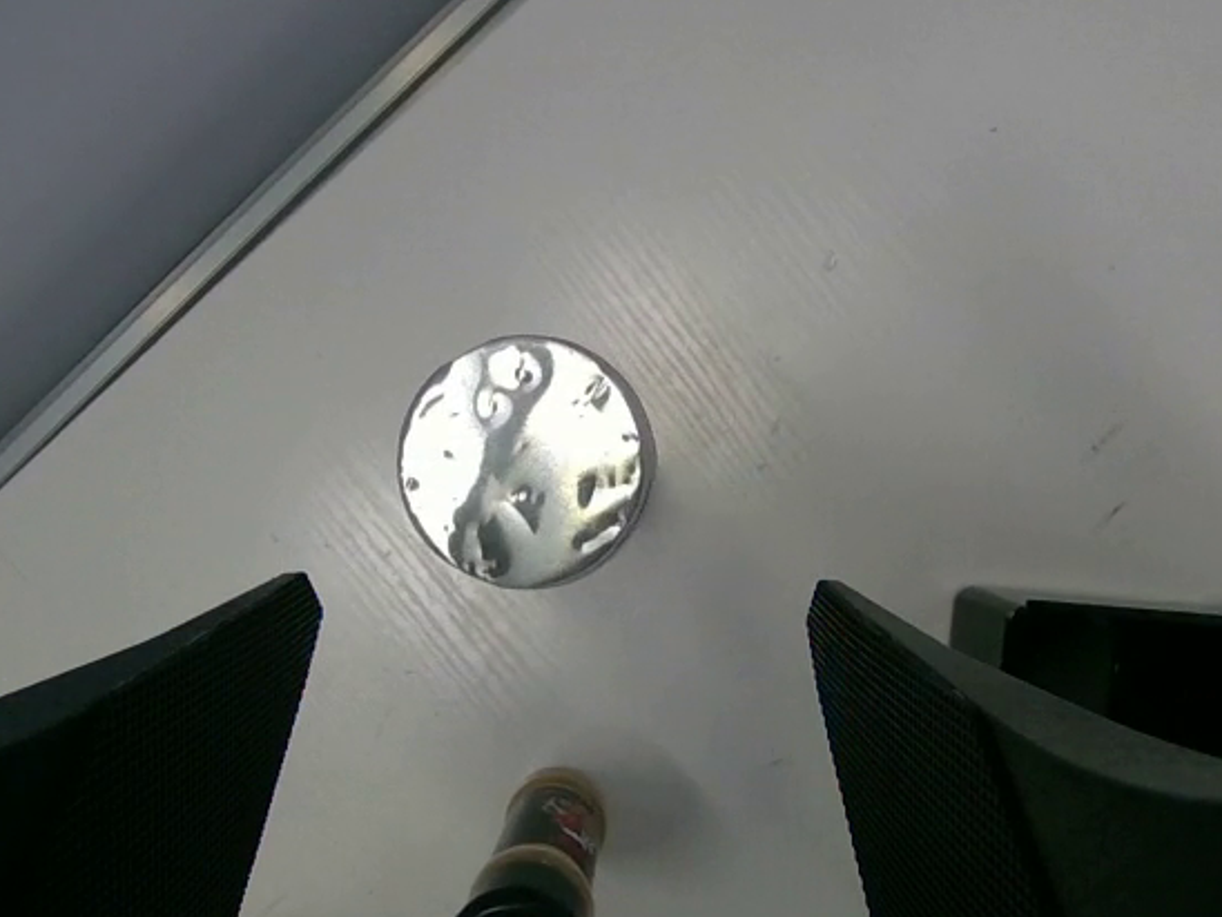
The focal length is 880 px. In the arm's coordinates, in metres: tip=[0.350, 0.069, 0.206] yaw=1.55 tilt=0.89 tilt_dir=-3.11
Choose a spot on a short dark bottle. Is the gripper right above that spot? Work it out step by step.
Short dark bottle: pixel (531, 900)
Spot straight below the gripper: (579, 571)
Offset right in the picture ≈ -0.016 m
Offset up in the picture ≈ -0.097 m
Picture right, in the arm's axes = (cos(yaw), sin(yaw)) = (cos(1.55), sin(1.55)) = (0.021, 1.000)
Picture up, in the arm's axes = (-sin(yaw), cos(yaw)) = (-1.000, 0.021)
Move = offset right × picture right + offset up × picture up = -0.016 × (0.021, 1.000) + (-0.097) × (-1.000, 0.021) = (0.097, -0.018) m
Goal = tip + move = (0.350, 0.069) + (0.097, -0.018) = (0.447, 0.051) m
Length of the move = √(0.097² + (-0.018)²) = 0.099 m
Lined up (within 0.02 m)? 0.099 ≥ 0.02, so no
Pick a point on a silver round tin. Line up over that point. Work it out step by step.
Silver round tin: pixel (527, 458)
Spot straight below the gripper: (579, 571)
Offset right in the picture ≈ -0.012 m
Offset up in the picture ≈ 0.025 m
Picture right, in the arm's axes = (cos(yaw), sin(yaw)) = (cos(1.55), sin(1.55)) = (0.021, 1.000)
Picture up, in the arm's axes = (-sin(yaw), cos(yaw)) = (-1.000, 0.021)
Move = offset right × picture right + offset up × picture up = -0.012 × (0.021, 1.000) + 0.025 × (-1.000, 0.021) = (-0.025, -0.011) m
Goal = tip + move = (0.350, 0.069) + (-0.025, -0.011) = (0.325, 0.058) m
Length of the move = √((-0.025)² + (-0.011)²) = 0.027 m
Lined up already (within 0.02 m)? 0.027 ≥ 0.02, so no
